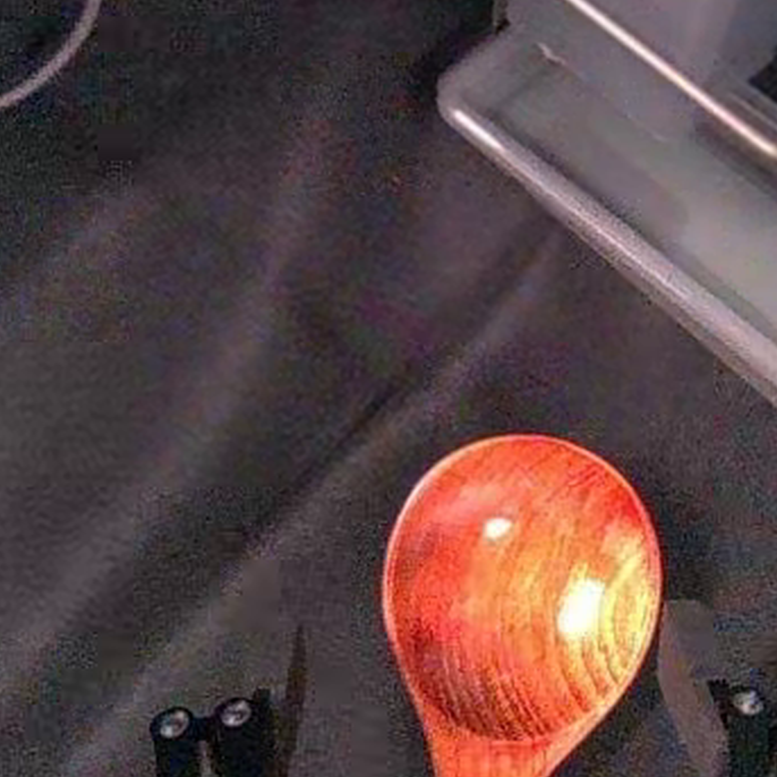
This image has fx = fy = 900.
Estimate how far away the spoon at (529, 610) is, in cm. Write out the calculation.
Real size ~ 6.7 cm
Edges: (480, 443), (570, 750)
Apparent size = sqrt((570 - 480)**2 + (750 - 443)**2) = 320 px
Distance = focal length * real size / apparent size = 900 * 6.7 / 320 = 18.8 cm
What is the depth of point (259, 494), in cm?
22.8
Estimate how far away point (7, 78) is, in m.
0.281
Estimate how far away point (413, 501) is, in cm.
20.2
